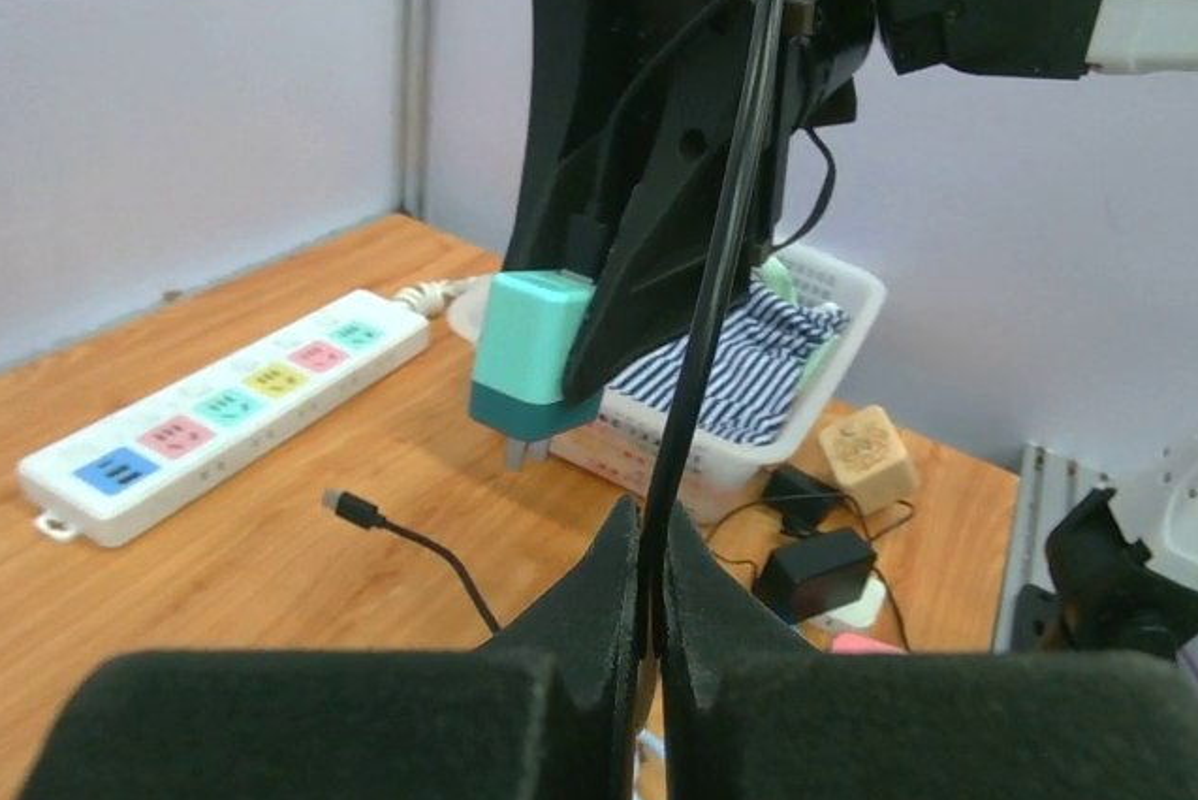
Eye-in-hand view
Input: Let me know the length of the white socket strip.
[a] 30.4 cm
[b] 19.7 cm
Output: [a] 30.4 cm
Input: For my depth test, please say which of the white socket strip and the teal USB charger plug is the farther object.
[a] the teal USB charger plug
[b] the white socket strip
Output: [b] the white socket strip
